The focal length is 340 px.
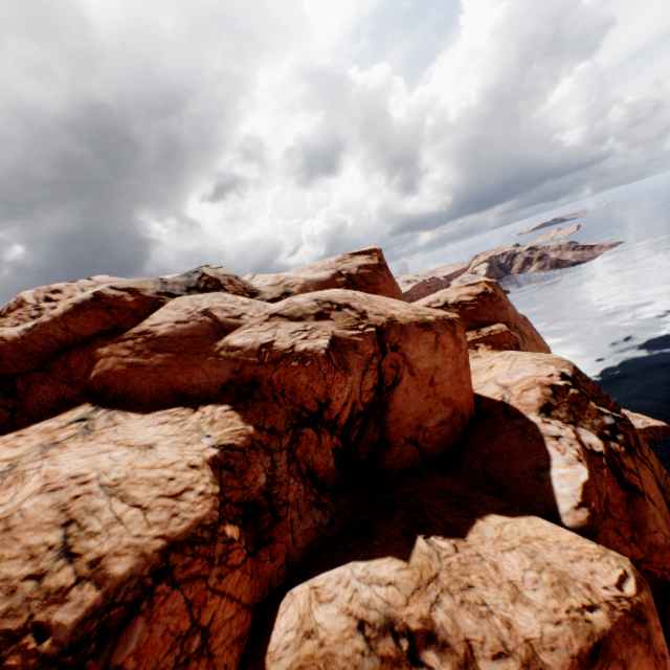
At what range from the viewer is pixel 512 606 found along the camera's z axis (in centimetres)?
1106

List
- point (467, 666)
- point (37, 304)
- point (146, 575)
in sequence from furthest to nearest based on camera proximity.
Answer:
point (37, 304) → point (467, 666) → point (146, 575)

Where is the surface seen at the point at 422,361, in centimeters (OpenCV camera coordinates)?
(560, 171, 2147)

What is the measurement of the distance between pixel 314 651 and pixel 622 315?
8007cm

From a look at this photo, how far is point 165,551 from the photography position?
9219 mm

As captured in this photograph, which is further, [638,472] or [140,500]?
[638,472]

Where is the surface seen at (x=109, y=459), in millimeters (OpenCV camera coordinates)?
(-7566, 4160, 11234)

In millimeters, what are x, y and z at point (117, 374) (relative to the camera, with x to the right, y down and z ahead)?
(-10801, 1952, 16656)

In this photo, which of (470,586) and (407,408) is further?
(407,408)

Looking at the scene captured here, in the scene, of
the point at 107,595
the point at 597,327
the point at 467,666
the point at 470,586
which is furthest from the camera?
the point at 597,327

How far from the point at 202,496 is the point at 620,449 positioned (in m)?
22.3

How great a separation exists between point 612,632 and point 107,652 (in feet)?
48.1

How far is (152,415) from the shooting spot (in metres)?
15.3

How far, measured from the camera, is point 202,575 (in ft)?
31.7

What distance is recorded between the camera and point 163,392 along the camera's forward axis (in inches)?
655

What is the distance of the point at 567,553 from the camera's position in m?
13.1

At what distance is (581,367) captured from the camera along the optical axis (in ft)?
172

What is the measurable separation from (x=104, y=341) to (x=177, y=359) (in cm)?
436

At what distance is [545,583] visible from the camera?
1186 centimetres

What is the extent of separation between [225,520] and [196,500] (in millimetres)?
1200

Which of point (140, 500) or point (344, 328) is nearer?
point (140, 500)

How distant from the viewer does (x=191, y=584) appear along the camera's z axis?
930 centimetres

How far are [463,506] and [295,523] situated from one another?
7.56 meters
